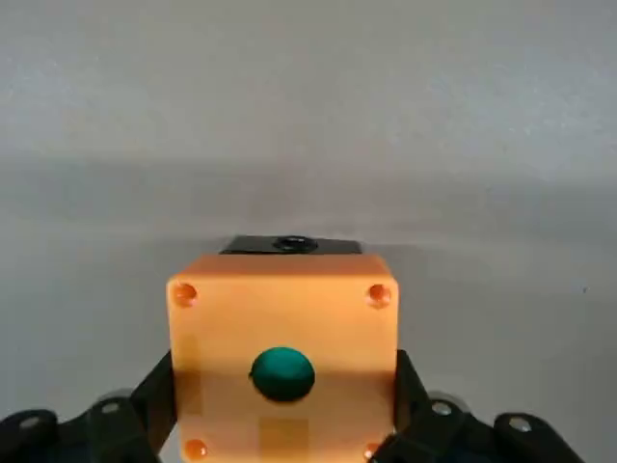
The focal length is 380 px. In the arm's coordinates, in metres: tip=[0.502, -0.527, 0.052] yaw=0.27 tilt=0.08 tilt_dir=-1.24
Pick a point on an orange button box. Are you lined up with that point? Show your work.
Orange button box: pixel (282, 318)
Spot straight below the gripper: (290, 358)
Gap right in the image ~ -0.001 m
Gap up in the image ~ 0.028 m
Image right, in the arm's axes = (cos(yaw), sin(yaw)) = (cos(0.27), sin(0.27)) = (0.964, 0.267)
Image up, in the arm's axes = (-sin(yaw), cos(yaw)) = (-0.267, 0.964)
Move = gap right * image right + gap up * image up = -0.001 * (0.964, 0.267) + 0.028 * (-0.267, 0.964) = (-0.008, 0.027) m
Target = tip + move = (0.502, -0.527) + (-0.008, 0.027) = (0.494, -0.500) m
Length of the move = sqrt((-0.008)**2 + 0.027**2) = 0.028 m
Lined up (within 0.02 m)? 0.028 >= 0.02, so no
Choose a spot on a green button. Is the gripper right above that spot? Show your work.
Green button: pixel (281, 373)
Spot straight below the gripper: (290, 358)
Gap right in the image ~ -0.001 m
Gap up in the image ~ 0.009 m (measured in the arm's xy plane; from this camera angle, the point appears below the landing spot)
Image right, in the arm's axes = (cos(yaw), sin(yaw)) = (cos(0.27), sin(0.27)) = (0.964, 0.267)
Image up, in the arm's axes = (-sin(yaw), cos(yaw)) = (-0.267, 0.964)
Move = gap right * image right + gap up * image up = -0.001 * (0.964, 0.267) + 0.009 * (-0.267, 0.964) = (-0.003, 0.008) m
Target = tip + move = (0.502, -0.527) + (-0.003, 0.008) = (0.499, -0.519) m
Length of the move = sqrt((-0.003)**2 + 0.008**2) = 0.009 m
Lined up (within 0.02 m)? 0.009 < 0.02, so yes
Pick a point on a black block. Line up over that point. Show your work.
Black block: pixel (290, 245)
Spot straight below the gripper: (290, 358)
Gap right in the image ~ -0.002 m
Gap up in the image ~ 0.039 m
Image right, in the arm's axes = (cos(yaw), sin(yaw)) = (cos(0.27), sin(0.27)) = (0.964, 0.267)
Image up, in the arm's axes = (-sin(yaw), cos(yaw)) = (-0.267, 0.964)
Move = gap right * image right + gap up * image up = -0.002 * (0.964, 0.267) + 0.039 * (-0.267, 0.964) = (-0.012, 0.037) m
Target = tip + move = (0.502, -0.527) + (-0.012, 0.037) = (0.490, -0.490) m
Length of the move = sqrt((-0.012)**2 + 0.037**2) = 0.039 m
Already lined up (within 0.02 m)? 0.039 >= 0.02, so no
